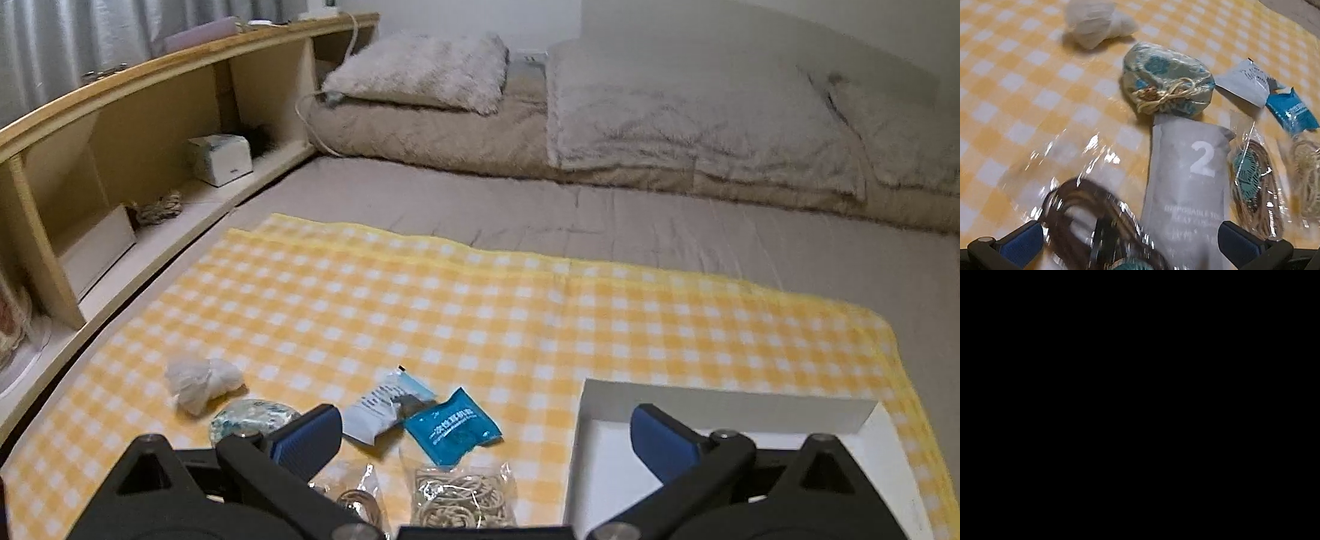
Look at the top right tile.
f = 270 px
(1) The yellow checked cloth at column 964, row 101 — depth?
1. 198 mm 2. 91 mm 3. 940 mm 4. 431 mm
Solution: 1. 198 mm
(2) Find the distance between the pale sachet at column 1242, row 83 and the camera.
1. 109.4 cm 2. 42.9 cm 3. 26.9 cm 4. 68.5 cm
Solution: 3. 26.9 cm
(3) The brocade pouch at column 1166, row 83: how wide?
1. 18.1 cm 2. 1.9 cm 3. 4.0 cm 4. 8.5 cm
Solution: 4. 8.5 cm
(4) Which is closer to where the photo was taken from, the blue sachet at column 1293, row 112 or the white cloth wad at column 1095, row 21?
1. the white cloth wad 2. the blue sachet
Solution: 1. the white cloth wad
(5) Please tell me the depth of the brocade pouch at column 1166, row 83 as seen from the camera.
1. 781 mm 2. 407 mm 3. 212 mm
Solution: 3. 212 mm
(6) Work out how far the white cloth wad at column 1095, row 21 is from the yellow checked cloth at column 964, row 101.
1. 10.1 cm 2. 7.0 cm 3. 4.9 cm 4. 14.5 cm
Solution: 4. 14.5 cm
